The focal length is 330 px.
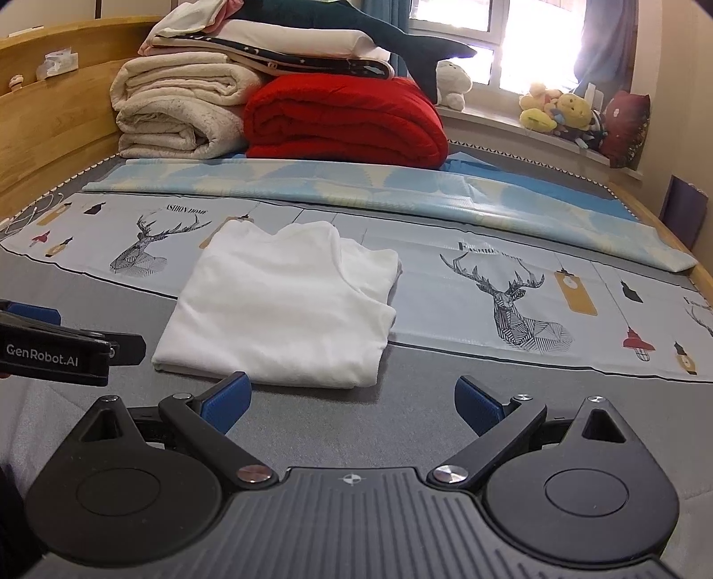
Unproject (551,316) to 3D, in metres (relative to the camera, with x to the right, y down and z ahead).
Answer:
(0.291, 0.024, 0.429)

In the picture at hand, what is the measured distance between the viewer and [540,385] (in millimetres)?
331

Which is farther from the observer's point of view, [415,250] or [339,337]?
[415,250]

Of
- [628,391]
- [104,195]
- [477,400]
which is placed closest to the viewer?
[477,400]

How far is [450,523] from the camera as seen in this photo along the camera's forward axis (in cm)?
4.4

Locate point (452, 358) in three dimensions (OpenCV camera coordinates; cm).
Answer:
(11.0, 6.5, 35.6)

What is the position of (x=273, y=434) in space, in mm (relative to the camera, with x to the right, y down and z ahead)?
(-71, 119, 273)

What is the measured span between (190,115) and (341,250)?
74.6 cm

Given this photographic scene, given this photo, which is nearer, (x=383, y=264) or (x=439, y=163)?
(x=383, y=264)

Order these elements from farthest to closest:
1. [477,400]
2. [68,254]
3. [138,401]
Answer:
1. [68,254]
2. [138,401]
3. [477,400]

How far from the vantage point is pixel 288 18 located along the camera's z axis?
780 millimetres

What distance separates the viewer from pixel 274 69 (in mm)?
818

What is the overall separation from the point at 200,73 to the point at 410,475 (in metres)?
1.149

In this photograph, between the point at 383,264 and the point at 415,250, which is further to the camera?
the point at 415,250

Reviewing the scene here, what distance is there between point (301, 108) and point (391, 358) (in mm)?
729

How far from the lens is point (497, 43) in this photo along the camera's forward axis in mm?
1501

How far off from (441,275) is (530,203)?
47.0 centimetres

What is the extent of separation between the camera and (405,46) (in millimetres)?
791

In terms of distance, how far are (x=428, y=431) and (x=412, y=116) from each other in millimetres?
755

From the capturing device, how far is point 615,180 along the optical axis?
3.523ft

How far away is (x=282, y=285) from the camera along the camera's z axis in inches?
15.28

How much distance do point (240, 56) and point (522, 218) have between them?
927mm

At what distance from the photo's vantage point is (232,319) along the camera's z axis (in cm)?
35.3
